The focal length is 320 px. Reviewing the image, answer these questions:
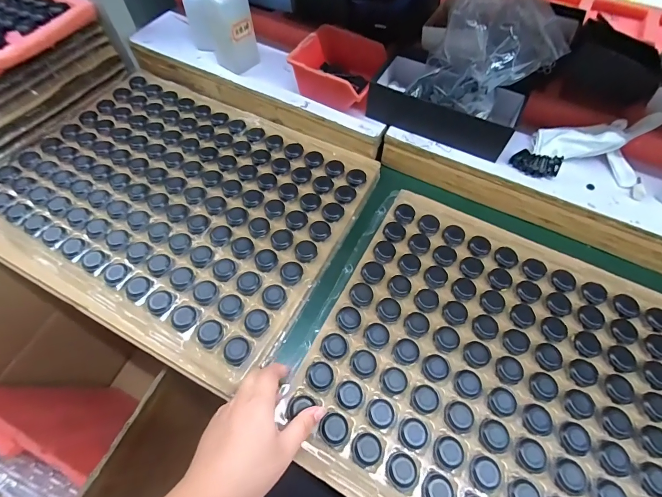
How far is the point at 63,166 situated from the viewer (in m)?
0.486

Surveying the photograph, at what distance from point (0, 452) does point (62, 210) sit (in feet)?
1.363

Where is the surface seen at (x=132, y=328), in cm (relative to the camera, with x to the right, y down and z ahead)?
(-23.0, 9.3, 37.7)

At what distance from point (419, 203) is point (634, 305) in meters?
0.294

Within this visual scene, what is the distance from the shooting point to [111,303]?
0.385 m

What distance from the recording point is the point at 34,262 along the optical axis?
40.5 cm

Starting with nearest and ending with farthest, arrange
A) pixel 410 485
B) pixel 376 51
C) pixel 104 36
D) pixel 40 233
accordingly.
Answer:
pixel 410 485
pixel 40 233
pixel 376 51
pixel 104 36

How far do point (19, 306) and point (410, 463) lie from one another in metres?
0.788

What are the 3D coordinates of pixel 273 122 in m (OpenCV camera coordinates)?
(-0.097, -0.213, 0.550)

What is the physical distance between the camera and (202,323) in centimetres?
37.4

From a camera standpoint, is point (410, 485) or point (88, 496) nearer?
point (410, 485)

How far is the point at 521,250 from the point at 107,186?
1.963 feet

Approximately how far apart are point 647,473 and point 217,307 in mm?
475

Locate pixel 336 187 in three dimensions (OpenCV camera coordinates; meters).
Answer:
(0.009, -0.090, 0.481)

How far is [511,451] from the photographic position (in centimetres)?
32.9

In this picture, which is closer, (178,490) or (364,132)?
(178,490)

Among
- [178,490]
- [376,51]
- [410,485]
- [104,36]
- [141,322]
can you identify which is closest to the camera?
[178,490]

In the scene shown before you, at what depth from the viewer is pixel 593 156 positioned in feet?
1.507

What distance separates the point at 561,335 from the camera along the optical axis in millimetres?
391

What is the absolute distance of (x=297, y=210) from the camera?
0.461m

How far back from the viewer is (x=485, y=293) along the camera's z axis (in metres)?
0.418

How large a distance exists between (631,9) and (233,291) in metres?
0.827

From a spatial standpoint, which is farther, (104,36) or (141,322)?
(104,36)
